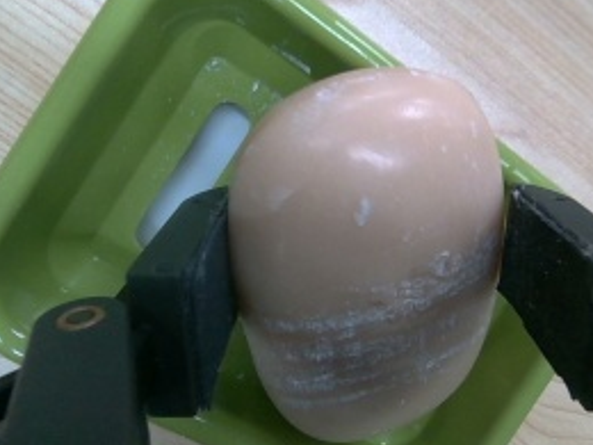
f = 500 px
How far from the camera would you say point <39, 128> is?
0.09 m.
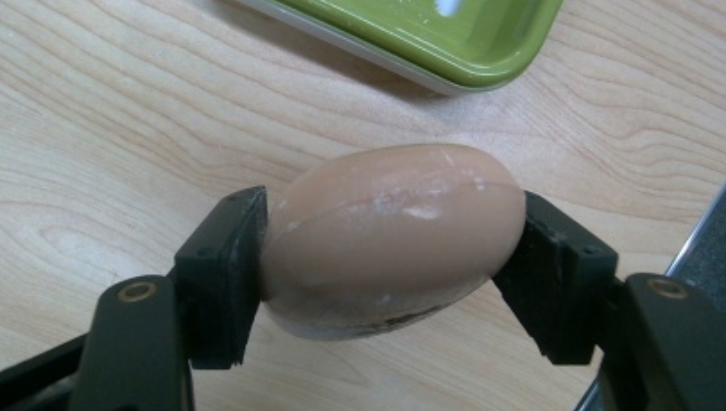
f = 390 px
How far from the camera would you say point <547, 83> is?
0.16 m.
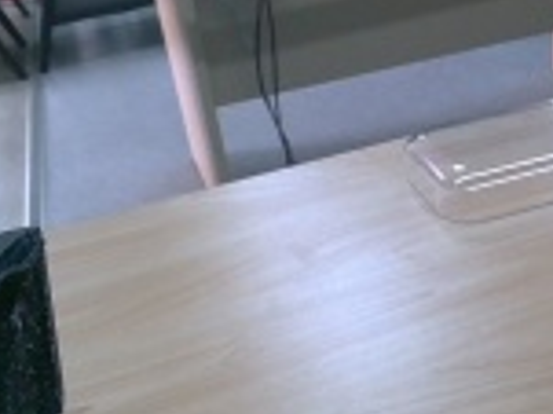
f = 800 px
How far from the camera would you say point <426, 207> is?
0.48 m.
